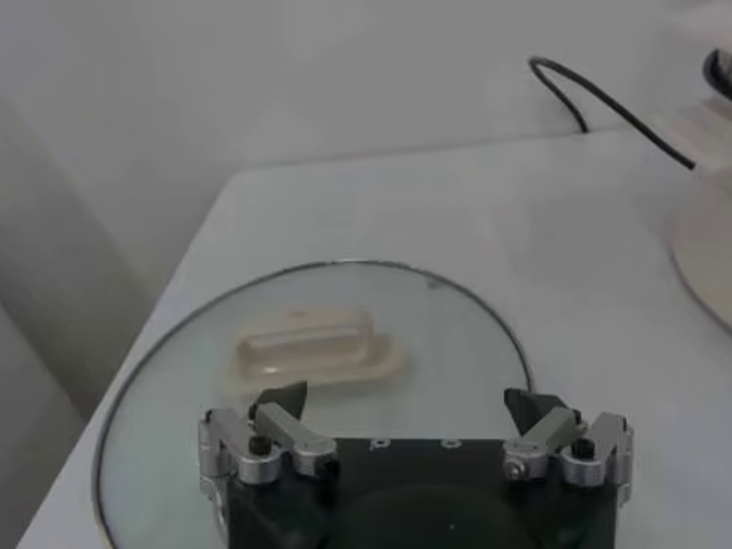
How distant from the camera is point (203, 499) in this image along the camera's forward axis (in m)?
0.275

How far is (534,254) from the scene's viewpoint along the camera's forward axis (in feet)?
1.387

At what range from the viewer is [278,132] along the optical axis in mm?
609

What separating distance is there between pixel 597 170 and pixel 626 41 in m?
0.160

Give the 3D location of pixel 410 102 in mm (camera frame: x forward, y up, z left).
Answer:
(587, 206, -54)

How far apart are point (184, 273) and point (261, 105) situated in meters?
0.241

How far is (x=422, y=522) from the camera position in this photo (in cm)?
12.3

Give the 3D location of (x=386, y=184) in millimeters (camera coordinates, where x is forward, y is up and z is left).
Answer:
(558, 102, -24)

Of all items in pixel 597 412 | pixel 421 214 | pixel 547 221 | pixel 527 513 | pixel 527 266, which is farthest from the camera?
pixel 421 214

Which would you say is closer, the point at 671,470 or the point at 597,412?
the point at 671,470

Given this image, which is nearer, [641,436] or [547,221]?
[641,436]

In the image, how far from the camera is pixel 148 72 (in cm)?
56.6

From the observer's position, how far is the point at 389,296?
1.288 feet

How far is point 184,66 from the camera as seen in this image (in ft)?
1.848

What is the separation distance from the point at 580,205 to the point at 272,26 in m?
0.381

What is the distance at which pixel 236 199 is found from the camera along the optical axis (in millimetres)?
574

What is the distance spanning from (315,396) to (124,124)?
460 mm

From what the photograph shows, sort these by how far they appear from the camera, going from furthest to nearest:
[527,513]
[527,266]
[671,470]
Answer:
[527,266], [671,470], [527,513]

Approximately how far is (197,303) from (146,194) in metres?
0.297

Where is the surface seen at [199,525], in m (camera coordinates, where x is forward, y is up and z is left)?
(0.263, -0.134, 0.089)

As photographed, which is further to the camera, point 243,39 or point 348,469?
point 243,39

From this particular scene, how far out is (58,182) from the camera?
0.640m

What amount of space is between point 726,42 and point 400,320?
0.252 metres
